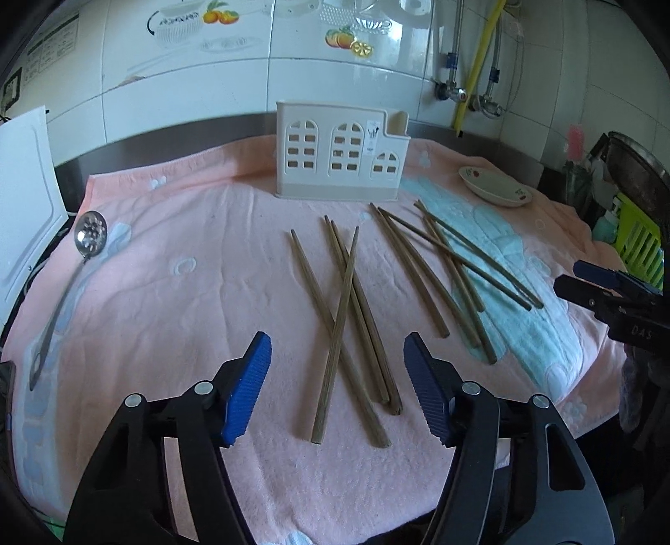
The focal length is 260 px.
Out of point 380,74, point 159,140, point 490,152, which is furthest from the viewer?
point 490,152

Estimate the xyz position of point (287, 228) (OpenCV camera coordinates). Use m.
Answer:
(-0.061, -0.051, 0.303)

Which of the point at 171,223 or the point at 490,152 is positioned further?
the point at 490,152

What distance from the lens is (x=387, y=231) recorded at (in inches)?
12.46

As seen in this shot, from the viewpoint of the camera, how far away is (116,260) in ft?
0.720

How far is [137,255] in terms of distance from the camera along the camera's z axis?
0.766ft

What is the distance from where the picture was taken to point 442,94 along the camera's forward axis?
0.456 meters

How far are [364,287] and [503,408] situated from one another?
18.0 centimetres

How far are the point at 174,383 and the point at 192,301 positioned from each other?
0.080 m

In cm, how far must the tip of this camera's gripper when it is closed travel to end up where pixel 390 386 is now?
6.6

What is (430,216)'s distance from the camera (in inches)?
14.05

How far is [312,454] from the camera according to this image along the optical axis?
0.125 metres

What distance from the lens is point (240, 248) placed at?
0.265 metres

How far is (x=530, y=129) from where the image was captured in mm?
483

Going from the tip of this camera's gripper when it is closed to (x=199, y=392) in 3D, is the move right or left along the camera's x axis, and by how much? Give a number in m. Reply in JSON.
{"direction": "left", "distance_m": 0.044}

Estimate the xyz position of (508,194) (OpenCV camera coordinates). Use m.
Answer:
(0.403, -0.180, 0.495)

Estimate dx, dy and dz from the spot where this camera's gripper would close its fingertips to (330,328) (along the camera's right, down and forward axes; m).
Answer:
(-0.006, 0.010, 0.069)

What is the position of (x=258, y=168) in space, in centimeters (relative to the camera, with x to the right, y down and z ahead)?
(-14.0, -18.0, 41.5)

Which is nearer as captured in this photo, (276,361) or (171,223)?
(276,361)

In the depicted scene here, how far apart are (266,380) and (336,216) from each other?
9.21 inches

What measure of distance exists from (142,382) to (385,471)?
0.177 meters

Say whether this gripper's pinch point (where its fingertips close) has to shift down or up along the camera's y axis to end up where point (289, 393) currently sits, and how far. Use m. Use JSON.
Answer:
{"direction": "down", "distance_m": 0.046}

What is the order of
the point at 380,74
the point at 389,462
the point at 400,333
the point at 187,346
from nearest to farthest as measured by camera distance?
the point at 389,462, the point at 187,346, the point at 400,333, the point at 380,74

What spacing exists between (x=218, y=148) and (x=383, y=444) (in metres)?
0.466

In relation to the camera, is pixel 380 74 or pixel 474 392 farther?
pixel 380 74

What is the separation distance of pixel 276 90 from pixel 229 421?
1.618ft

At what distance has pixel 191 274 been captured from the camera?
227 millimetres
